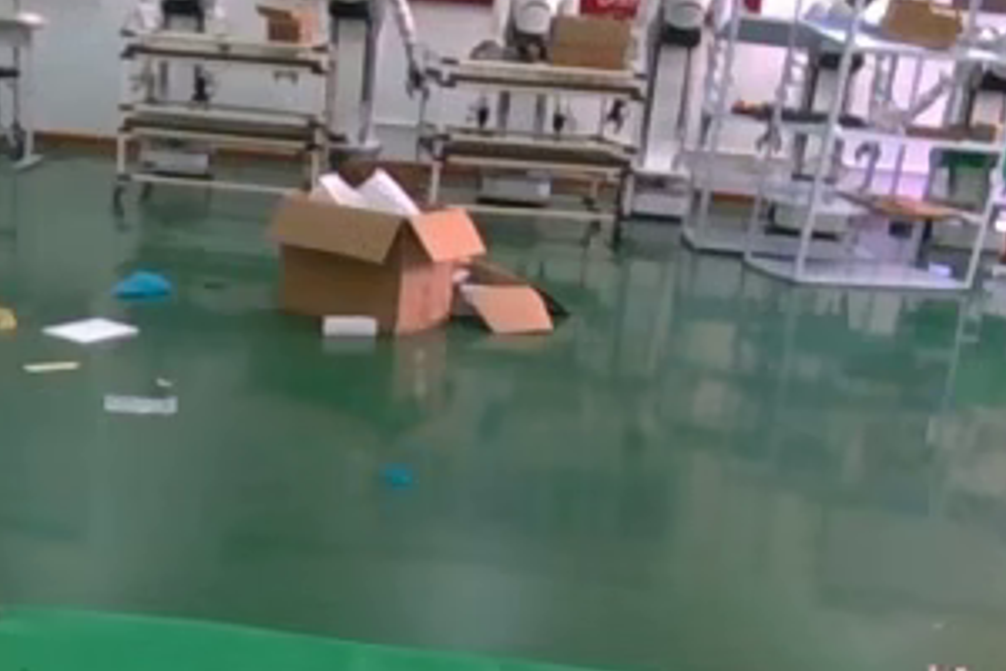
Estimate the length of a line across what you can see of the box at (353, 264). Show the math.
Actual size ≈ 57.7 cm
Edge pixels: (283, 257), (454, 274)
Size in the image = √((454 − 283)² + (274 − 257)²) = 172 px
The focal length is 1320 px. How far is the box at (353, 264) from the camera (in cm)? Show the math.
Depth = focal length × actual size / size in the image = 1320 × 57.7 / 172 = 442.8 cm
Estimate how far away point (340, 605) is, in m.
2.618
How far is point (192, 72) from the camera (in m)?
5.888
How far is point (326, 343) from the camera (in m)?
4.293
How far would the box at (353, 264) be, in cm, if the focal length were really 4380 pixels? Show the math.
Depth = focal length × actual size / size in the image = 4380 × 57.7 / 172 = 1469.3 cm
